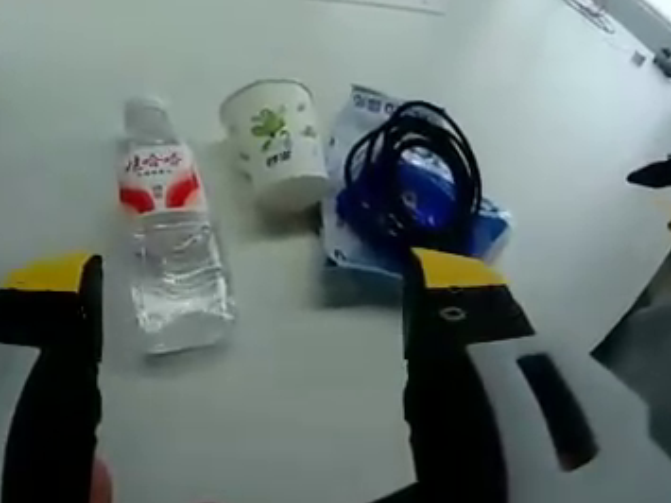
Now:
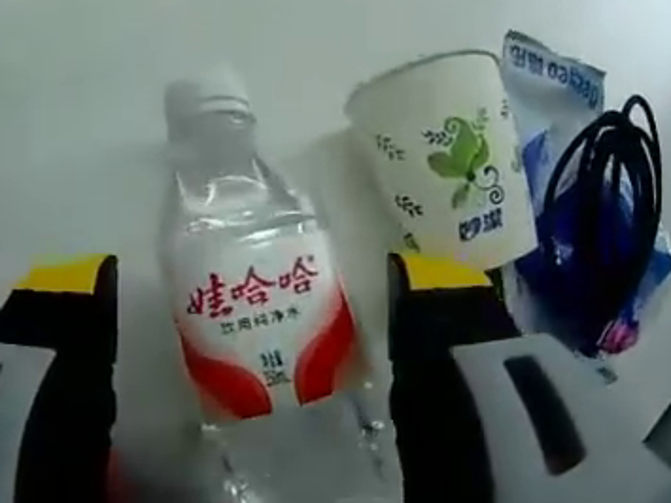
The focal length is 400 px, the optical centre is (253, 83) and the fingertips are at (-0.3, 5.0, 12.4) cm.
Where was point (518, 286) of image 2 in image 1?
[335, 222]
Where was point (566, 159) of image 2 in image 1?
[362, 143]
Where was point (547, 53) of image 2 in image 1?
[384, 98]
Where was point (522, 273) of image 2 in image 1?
[338, 215]
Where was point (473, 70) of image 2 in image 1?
[283, 89]
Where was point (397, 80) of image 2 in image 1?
[240, 95]
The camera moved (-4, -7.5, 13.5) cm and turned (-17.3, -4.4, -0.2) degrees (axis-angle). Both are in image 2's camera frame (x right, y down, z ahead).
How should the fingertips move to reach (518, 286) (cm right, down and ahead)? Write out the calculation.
In image 1: (335, 222)
Lens distortion: too large to triangulate
Estimated depth: about 13.1 cm
Right of the camera: about 11.7 cm
Down from the camera: about 9.0 cm
Offset = (right, down, depth) - fingertips = (11.7, 9.0, 13.1) - (-0.3, 5.0, 12.4) = (12.0, 4.0, 0.7) cm
If I closed now, would that point be between the fingertips? no
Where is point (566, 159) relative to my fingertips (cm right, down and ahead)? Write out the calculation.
In image 1: (362, 143)
Lens distortion: too large to triangulate
Estimated depth: about 13.6 cm
Right of the camera: about 14.0 cm
Down from the camera: about 3.4 cm
Offset = (right, down, depth) - fingertips = (14.0, 3.4, 13.6) - (-0.3, 5.0, 12.4) = (14.3, -1.6, 1.2) cm
If I closed now, would that point be between the fingertips? no
